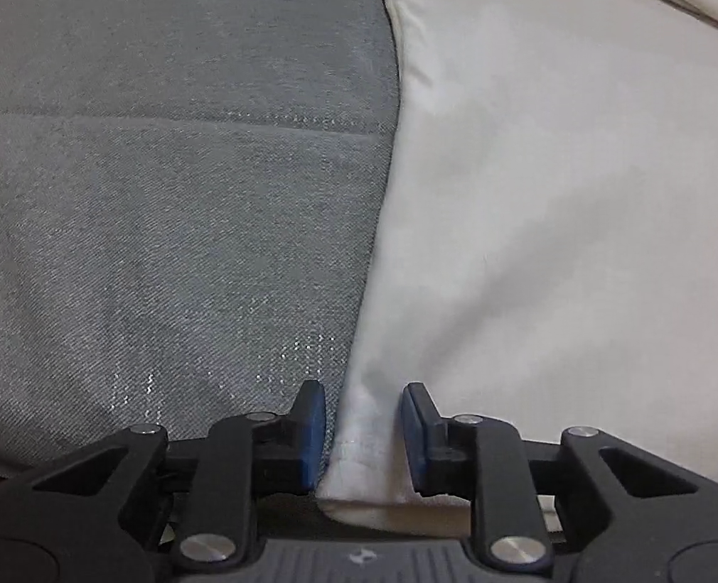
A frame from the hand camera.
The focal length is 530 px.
(1) Tell me the distance from the camera to the point at (588, 152). [inches]
Solution: 9.1 inches
(2) Of the two, the point at (354, 90) and the point at (271, 349), which one is farther back?
Solution: The point at (354, 90)
(3) Camera-to-point at (219, 235) range (inches)?
Solution: 7.4 inches
(4) Please report the distance between the lens and the point at (22, 200). [inches]
Solution: 7.1 inches
(5) Give the 3D distance separating the point at (22, 200) and the point at (222, 113). [inches]
Solution: 3.6 inches
(6) Between the point at (271, 349) and the point at (354, 90), what's the distance (inches)?
Solution: 4.9 inches
